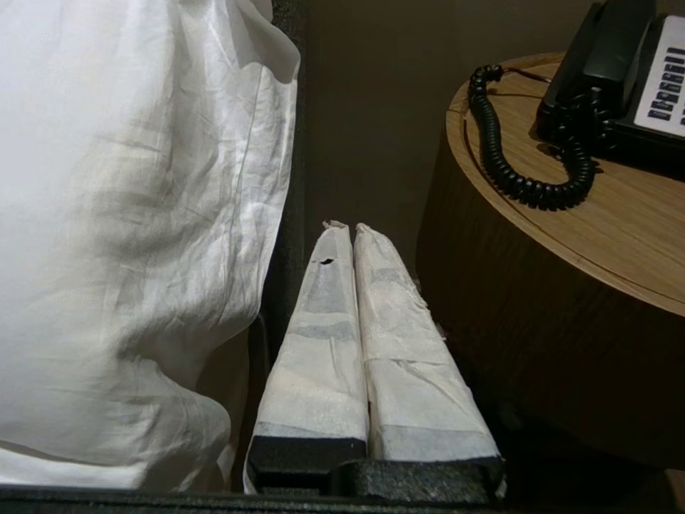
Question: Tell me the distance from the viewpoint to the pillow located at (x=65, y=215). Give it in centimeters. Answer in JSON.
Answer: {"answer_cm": 21}

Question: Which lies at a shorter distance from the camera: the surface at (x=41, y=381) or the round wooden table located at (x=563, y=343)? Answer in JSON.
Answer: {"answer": "surface at (x=41, y=381)"}

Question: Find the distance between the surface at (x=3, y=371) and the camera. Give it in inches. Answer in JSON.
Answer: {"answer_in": 7}

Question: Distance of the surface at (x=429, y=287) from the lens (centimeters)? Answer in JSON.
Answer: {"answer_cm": 47}

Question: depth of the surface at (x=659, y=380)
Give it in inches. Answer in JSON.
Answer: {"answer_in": 12}

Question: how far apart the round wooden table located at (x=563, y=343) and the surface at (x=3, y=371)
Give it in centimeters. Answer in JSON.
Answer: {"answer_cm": 33}

